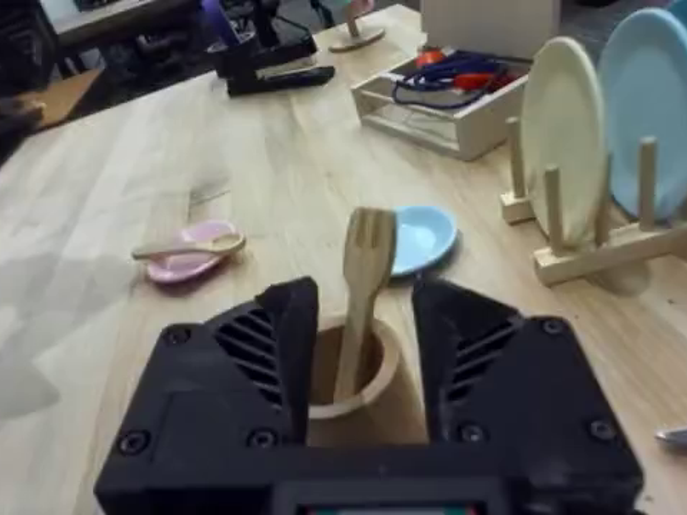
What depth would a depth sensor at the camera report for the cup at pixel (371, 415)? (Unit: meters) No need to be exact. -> 0.21 metres
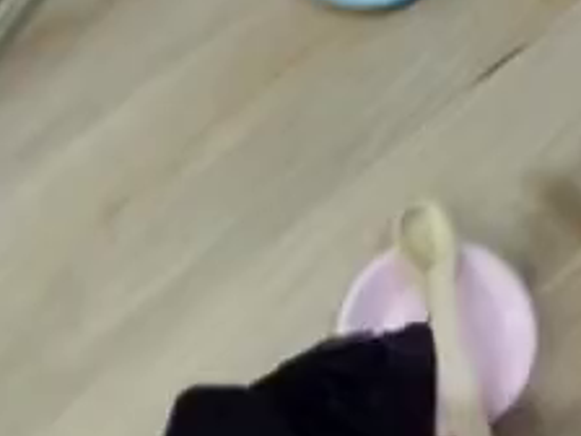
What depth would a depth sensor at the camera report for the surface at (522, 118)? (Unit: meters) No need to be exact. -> 0.40 metres
